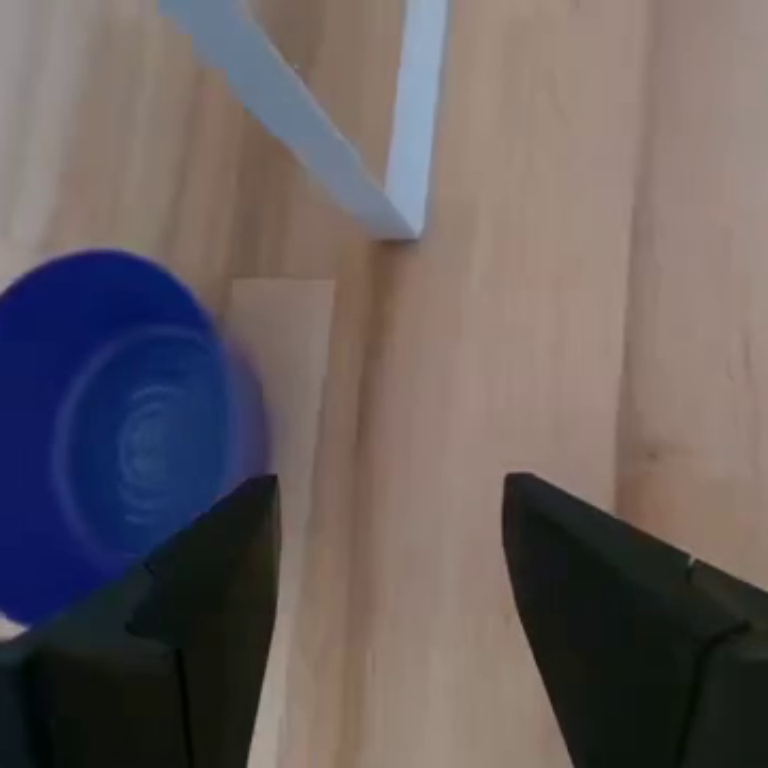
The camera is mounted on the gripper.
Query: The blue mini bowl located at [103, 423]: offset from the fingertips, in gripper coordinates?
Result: Left by 10.0 cm, down by 4.7 cm, forward by 15.0 cm
